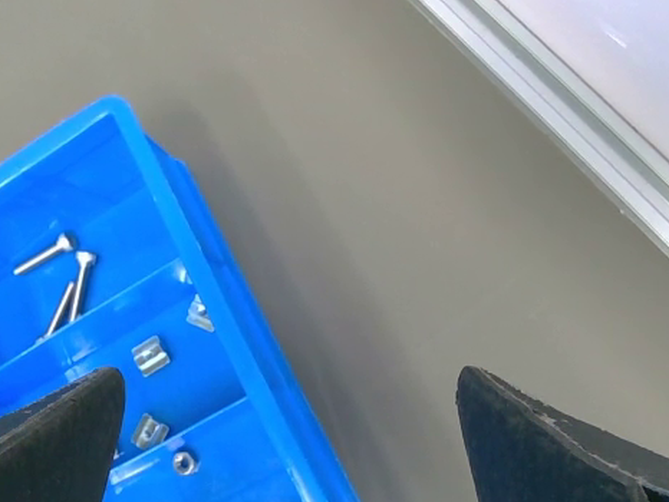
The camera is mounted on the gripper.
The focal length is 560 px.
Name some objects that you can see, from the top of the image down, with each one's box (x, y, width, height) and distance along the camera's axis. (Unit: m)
- silver metal bolt: [13, 232, 63, 43], 0.371 m
- silver metal bolt: [69, 251, 29, 70], 0.368 m
- silver metal nut: [172, 450, 26, 26], 0.342 m

